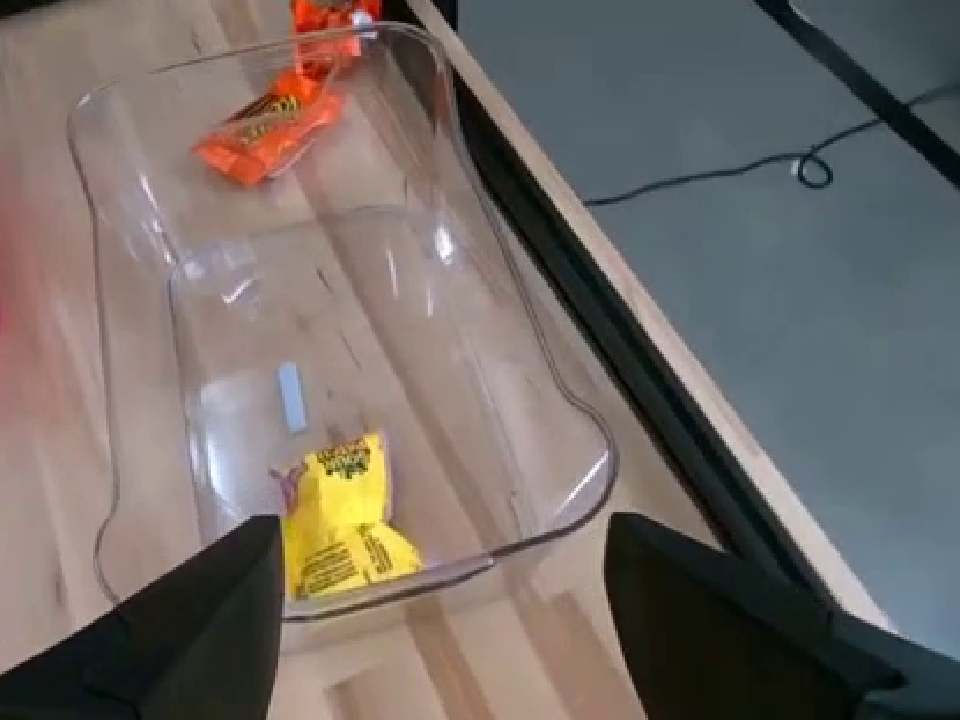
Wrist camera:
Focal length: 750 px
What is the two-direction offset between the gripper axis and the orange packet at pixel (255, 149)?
87 mm to the left and 48 mm up
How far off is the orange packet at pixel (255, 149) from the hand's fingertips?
approx. 381 mm
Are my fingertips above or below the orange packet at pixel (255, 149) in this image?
below
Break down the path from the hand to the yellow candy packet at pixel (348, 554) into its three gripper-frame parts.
26 mm to the left, 106 mm down and 173 mm forward
